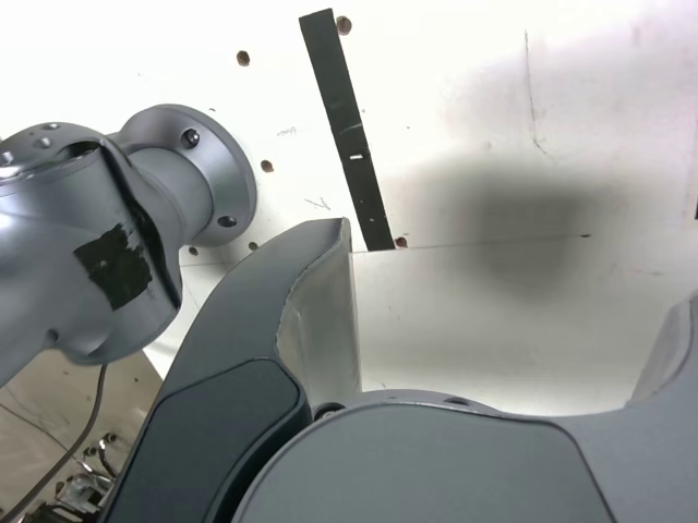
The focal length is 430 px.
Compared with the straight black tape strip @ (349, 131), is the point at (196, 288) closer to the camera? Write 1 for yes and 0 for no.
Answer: 0
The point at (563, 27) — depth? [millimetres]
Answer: That's 198 mm.
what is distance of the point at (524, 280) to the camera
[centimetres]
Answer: 27.9 cm.
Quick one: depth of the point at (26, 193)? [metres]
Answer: Approximately 0.180 m.
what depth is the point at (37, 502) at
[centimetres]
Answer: Looks like 254.6 cm.
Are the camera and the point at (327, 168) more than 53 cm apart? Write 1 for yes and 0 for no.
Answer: 0
